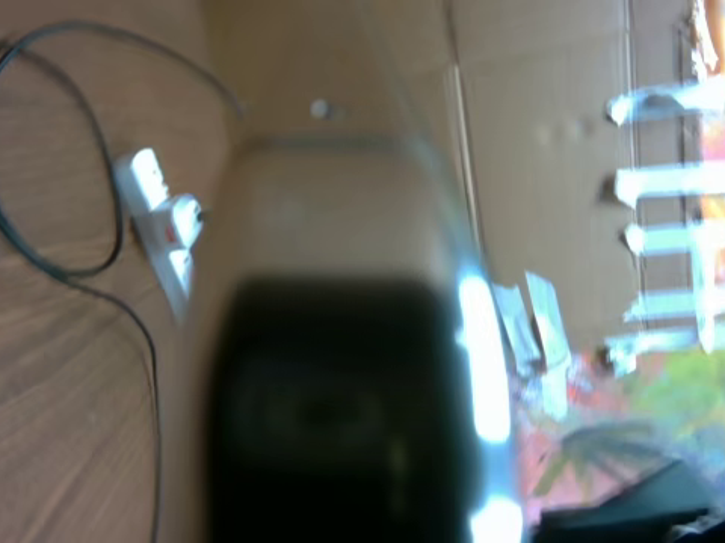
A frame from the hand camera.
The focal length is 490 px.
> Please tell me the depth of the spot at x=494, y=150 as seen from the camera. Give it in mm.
955 millimeters
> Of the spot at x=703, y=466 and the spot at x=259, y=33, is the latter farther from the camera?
No
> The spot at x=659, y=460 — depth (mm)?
1126 millimeters
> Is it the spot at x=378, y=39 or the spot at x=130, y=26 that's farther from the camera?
The spot at x=378, y=39
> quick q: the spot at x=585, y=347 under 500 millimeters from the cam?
No
